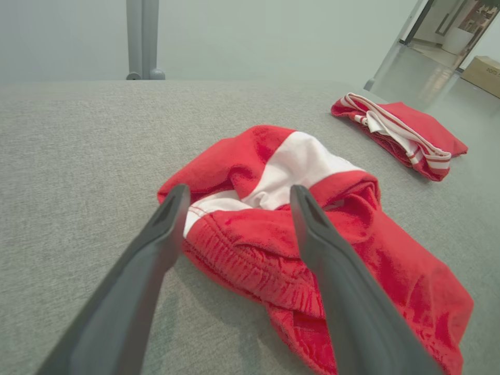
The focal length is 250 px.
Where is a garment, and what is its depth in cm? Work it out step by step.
Position in the image: (409, 133)
Endpoints: (350, 93), (449, 162)
Apparent size = √((449 - 350)² + (162 - 93)²) = 121 px
Real size ≈ 15.5 cm
Distance from the camera = focal length · real size / apparent size = 250 · 15.5 / 121 = 32.0 cm
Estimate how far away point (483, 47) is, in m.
2.966
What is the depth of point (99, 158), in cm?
21.7
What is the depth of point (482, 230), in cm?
29.3
